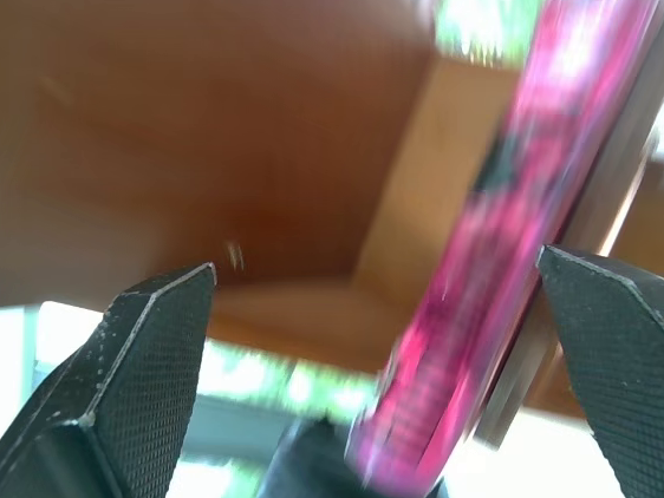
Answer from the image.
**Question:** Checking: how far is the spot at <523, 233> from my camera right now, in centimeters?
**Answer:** About 12.6 centimeters from the camera.

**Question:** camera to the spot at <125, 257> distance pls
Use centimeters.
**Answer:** 19.0 centimeters.

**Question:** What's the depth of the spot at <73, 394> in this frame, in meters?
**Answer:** It's roughly 0.061 meters from the lens.

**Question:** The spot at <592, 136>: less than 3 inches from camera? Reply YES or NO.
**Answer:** NO

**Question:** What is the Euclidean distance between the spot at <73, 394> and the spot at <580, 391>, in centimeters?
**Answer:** 8.7 centimeters or so.

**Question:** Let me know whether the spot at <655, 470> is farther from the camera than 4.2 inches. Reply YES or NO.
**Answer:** NO

